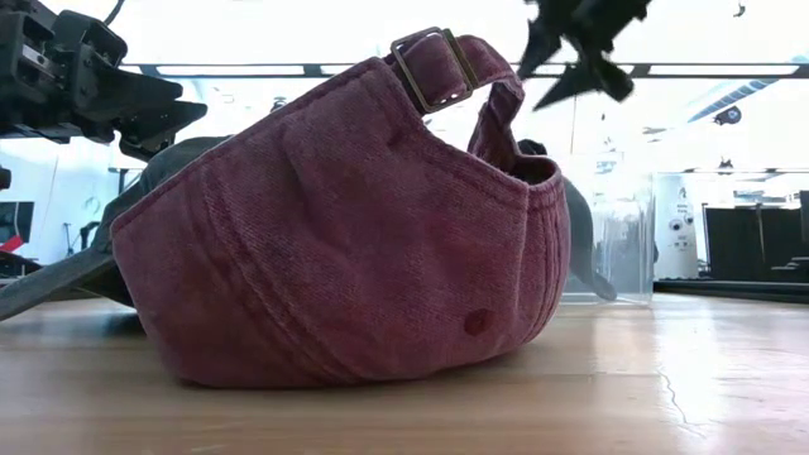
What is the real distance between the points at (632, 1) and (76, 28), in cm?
52.6
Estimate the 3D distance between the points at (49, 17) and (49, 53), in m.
0.076
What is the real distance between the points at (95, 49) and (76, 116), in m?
0.072
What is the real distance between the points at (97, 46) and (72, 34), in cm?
2.1
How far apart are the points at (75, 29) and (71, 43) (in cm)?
1.4
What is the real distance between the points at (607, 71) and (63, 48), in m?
0.554
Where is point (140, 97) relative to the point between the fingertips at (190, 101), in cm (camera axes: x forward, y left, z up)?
-2.9, 2.7, -0.6
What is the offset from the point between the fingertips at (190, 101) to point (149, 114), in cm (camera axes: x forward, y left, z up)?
2.7, 5.4, -0.4
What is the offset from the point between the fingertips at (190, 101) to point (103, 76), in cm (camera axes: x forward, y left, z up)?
-3.0, 5.8, 1.2
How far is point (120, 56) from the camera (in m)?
0.416
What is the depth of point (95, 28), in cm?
38.1
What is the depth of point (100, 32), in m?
0.386
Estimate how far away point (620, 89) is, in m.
0.472
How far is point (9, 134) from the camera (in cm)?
38.6
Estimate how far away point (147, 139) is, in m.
0.404
